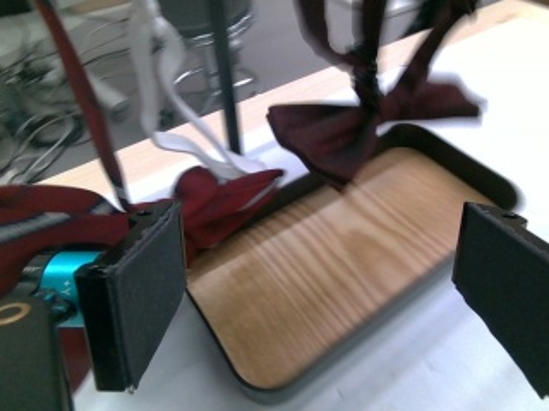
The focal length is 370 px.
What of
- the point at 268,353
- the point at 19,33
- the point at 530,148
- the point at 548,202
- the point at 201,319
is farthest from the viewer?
the point at 19,33

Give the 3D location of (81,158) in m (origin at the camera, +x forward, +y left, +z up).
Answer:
(1.273, 0.657, 0.161)

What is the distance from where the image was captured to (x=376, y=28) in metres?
0.188

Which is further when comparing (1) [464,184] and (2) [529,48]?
(2) [529,48]

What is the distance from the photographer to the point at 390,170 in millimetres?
266

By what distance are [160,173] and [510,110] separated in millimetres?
307

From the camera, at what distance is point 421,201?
248 mm

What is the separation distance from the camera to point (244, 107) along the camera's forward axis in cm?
37.5

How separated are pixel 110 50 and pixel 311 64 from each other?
98.2cm

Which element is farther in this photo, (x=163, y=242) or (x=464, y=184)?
(x=464, y=184)

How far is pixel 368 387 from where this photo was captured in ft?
0.597

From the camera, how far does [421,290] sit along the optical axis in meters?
0.200

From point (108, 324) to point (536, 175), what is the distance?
30.8 cm

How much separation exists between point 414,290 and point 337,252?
50 millimetres

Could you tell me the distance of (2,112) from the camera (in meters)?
1.296

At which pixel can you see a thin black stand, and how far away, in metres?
[225, 77], 0.158 metres

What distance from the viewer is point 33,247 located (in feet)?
0.309

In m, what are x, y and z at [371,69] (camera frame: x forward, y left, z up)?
(0.208, -0.055, 0.077)
